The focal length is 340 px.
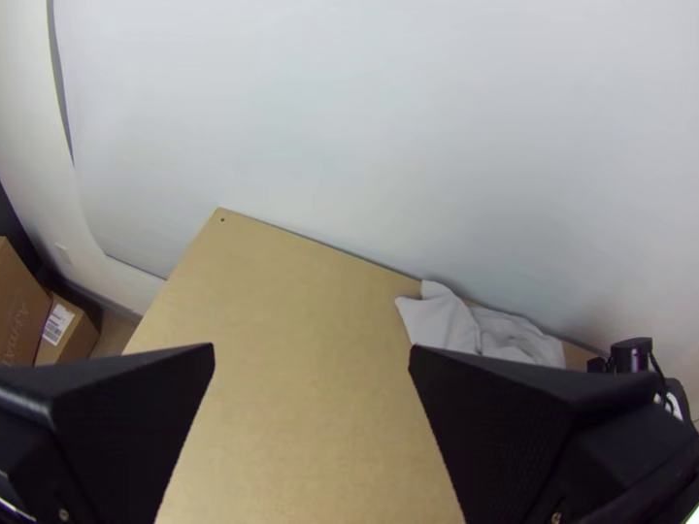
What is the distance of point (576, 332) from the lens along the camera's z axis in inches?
26.09

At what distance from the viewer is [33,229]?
0.850 metres

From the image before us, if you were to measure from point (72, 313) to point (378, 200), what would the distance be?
1.180 m

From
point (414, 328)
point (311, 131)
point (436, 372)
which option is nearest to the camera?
point (436, 372)

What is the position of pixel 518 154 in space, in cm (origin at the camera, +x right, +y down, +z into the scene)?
(23.8, -14.7, 40.7)

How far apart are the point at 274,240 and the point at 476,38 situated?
17.57 inches

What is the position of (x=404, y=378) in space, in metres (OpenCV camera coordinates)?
(0.086, 0.176, 0.484)

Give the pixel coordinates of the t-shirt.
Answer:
[449,318]

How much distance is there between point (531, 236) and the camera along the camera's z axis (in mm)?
507

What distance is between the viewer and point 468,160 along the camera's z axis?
0.435 metres

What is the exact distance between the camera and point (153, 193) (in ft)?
1.935

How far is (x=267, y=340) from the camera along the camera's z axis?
455mm

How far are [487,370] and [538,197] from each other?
477mm

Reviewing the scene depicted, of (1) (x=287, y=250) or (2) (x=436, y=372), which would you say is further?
(1) (x=287, y=250)

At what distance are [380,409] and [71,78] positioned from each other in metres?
0.784

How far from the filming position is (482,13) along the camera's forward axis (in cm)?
27.7

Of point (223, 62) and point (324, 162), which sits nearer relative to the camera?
point (223, 62)

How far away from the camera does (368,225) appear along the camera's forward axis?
22.10 inches
